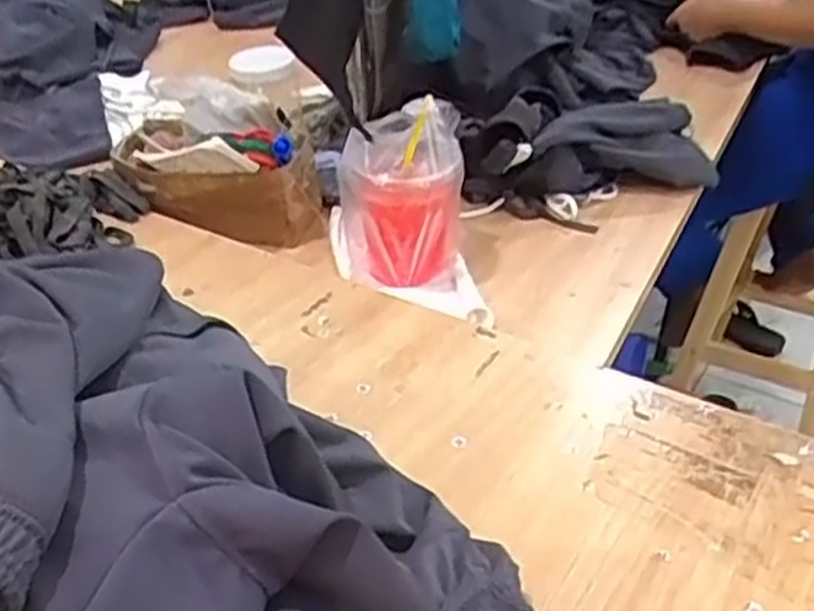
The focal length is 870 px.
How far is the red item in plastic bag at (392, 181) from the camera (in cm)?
95.8
